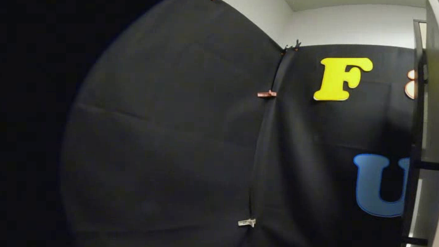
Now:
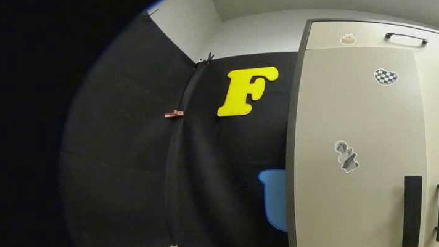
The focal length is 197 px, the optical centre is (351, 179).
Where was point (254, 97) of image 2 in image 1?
[351, 85]
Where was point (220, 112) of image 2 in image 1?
[317, 96]
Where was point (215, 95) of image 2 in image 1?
[309, 79]
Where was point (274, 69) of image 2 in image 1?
[368, 60]
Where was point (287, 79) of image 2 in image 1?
[381, 71]
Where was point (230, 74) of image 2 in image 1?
[323, 61]
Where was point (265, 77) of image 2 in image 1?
[360, 67]
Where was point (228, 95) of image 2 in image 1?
[324, 80]
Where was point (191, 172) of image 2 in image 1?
[282, 150]
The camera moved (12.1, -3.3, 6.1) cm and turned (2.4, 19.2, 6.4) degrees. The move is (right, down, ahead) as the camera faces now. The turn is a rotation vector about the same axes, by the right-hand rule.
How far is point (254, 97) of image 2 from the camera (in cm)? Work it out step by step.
Match in image 1: (351, 85)
Lens distortion: too large to triangulate
Depth by eye ≈ 84.2 cm
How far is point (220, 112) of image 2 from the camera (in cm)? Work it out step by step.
Match in image 1: (317, 96)
Lens distortion: too large to triangulate
Depth by eye ≈ 78.5 cm
